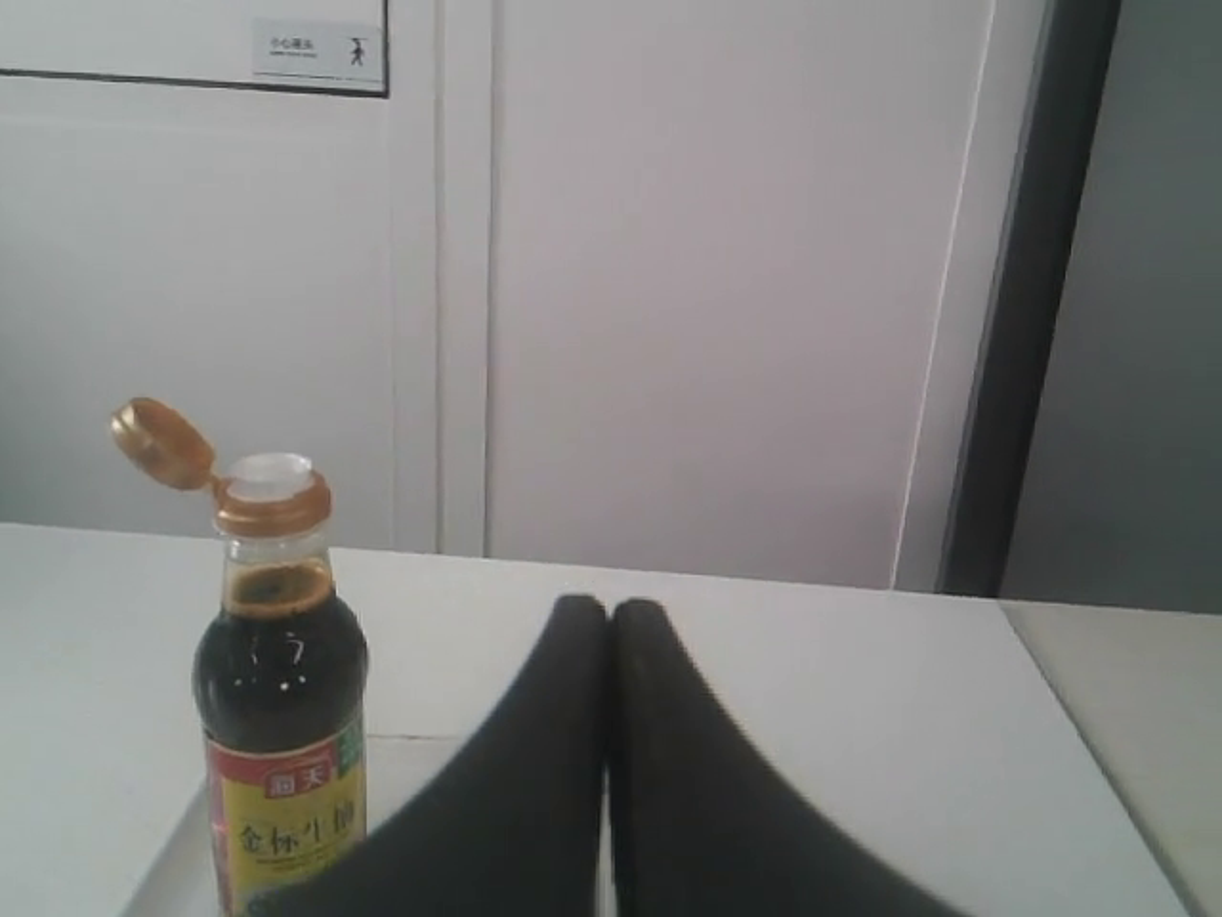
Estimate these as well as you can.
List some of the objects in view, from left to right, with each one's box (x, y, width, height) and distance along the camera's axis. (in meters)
soy sauce bottle: [111, 399, 258, 518]; 0.356 m
white sign: [252, 19, 134, 75]; 1.142 m

